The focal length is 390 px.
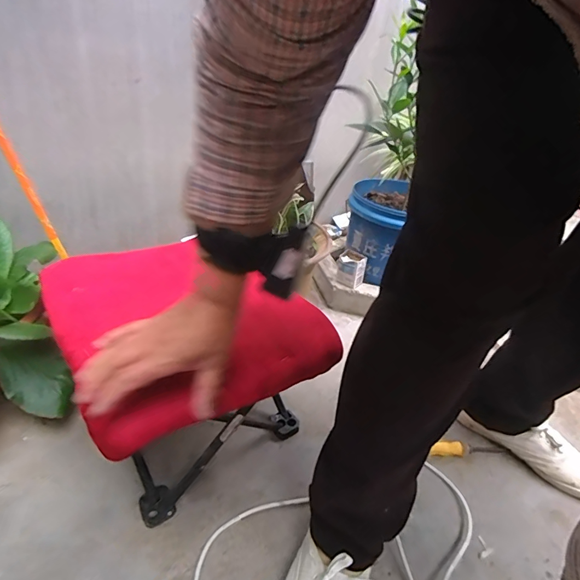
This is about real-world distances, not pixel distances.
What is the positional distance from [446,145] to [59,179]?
702 millimetres

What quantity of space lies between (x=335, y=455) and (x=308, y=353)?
0.123 m

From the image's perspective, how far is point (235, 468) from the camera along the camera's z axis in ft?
2.019

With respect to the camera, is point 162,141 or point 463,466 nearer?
point 463,466

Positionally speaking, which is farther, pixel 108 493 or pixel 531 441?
pixel 531 441

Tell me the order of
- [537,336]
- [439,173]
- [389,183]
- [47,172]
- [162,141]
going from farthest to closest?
1. [389,183]
2. [162,141]
3. [47,172]
4. [537,336]
5. [439,173]

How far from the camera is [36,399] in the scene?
0.594 metres

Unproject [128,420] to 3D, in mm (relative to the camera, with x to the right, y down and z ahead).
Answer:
(-151, 122, 369)

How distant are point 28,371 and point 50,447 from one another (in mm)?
122

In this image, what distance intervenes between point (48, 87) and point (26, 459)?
0.604 meters

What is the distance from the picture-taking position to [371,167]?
1187mm

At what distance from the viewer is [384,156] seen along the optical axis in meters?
1.168

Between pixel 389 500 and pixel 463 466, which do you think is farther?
pixel 463 466

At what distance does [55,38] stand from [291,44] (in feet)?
2.036

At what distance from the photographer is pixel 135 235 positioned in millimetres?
908

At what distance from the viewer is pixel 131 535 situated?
1.730 feet

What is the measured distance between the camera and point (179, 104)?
2.653 feet

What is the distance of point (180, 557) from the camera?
51.0 centimetres

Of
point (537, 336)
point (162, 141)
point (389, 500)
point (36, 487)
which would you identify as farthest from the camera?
point (162, 141)

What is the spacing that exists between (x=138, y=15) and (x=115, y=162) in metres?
0.263

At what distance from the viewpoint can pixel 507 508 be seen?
60.6cm

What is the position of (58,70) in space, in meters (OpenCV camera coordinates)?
(-0.392, -0.372, 0.667)

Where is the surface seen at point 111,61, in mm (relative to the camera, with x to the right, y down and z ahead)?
(-324, -414, 712)
